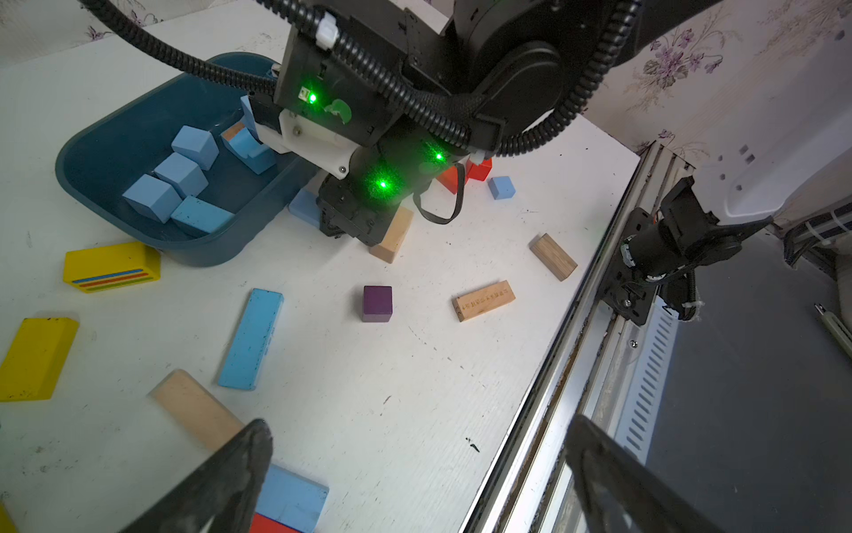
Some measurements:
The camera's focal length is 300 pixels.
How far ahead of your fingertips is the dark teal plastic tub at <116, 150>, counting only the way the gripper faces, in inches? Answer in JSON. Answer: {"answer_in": 9.9}
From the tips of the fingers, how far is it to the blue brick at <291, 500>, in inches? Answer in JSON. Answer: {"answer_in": 8.6}
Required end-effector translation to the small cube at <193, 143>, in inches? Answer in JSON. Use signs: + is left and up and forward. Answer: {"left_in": 10.0, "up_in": 1.9, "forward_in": 11.6}
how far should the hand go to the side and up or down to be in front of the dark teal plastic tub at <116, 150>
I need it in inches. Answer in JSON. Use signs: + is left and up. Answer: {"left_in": 12.0, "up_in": 1.8}
